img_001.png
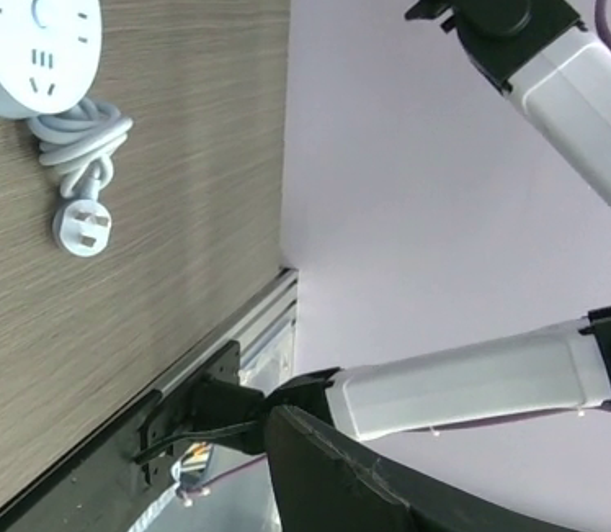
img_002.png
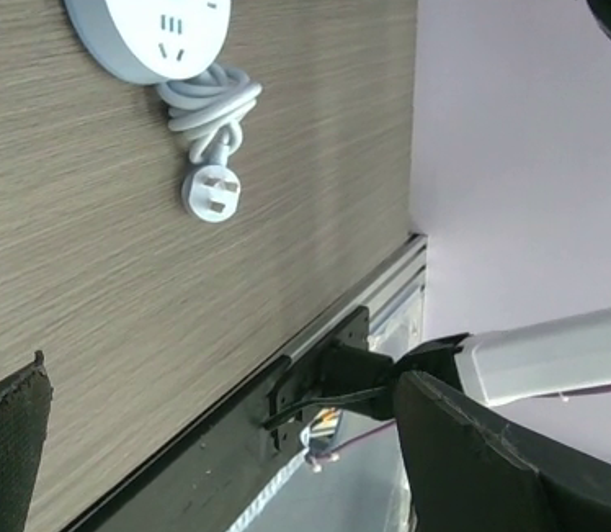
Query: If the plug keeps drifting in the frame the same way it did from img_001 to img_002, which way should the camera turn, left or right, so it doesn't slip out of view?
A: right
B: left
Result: A
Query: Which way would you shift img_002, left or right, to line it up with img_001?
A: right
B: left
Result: B
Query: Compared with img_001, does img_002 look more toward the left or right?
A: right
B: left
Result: B
